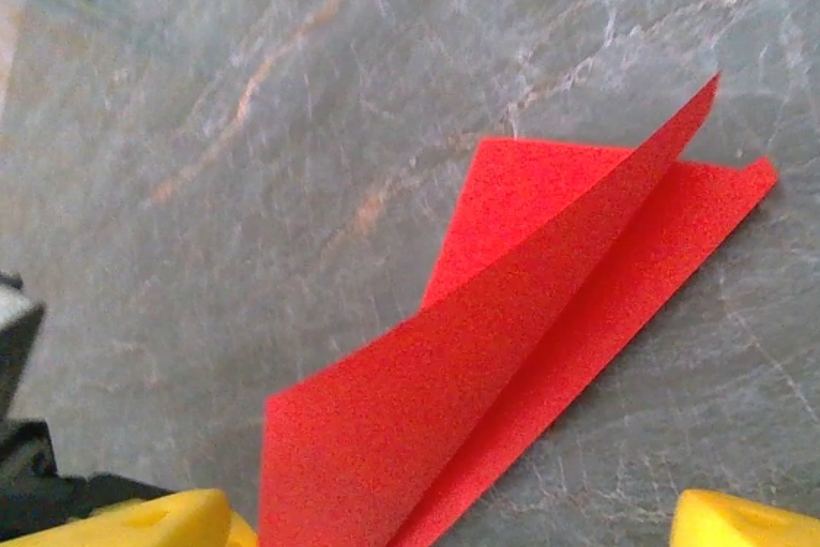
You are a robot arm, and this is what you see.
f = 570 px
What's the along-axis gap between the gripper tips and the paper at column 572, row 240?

About 48 mm.

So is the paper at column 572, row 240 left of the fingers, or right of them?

Right.

